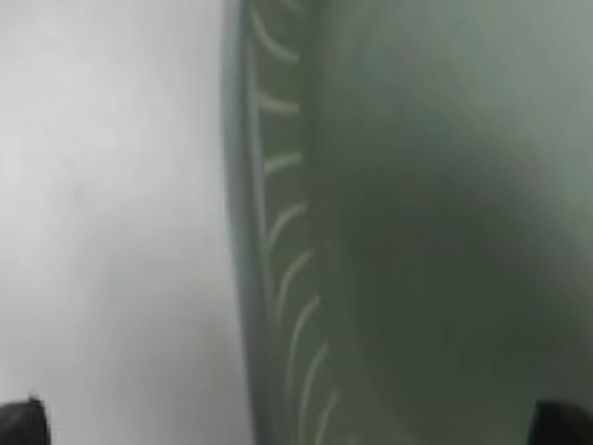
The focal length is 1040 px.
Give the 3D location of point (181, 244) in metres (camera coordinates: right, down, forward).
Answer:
(-0.026, 0.005, 0.229)

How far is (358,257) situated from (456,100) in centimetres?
4.0

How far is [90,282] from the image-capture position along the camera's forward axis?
0.751ft

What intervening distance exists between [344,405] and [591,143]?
0.079m

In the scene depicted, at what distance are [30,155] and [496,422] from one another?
119 mm

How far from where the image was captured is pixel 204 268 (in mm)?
229

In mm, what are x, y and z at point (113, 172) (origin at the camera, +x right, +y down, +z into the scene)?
(-40, -11, 228)

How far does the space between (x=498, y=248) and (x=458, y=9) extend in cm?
5.3

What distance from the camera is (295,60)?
0.723 ft

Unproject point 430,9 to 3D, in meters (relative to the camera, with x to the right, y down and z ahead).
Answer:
(0.029, -0.046, 0.225)

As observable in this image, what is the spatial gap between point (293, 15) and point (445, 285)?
6.8 centimetres

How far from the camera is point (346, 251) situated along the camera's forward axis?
0.229 m

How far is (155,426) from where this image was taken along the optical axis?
231 mm

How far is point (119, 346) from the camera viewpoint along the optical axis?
230 millimetres

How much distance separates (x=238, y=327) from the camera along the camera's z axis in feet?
0.754

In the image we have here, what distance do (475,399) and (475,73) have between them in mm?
72

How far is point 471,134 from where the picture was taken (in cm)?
22.8

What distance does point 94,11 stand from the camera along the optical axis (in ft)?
0.739
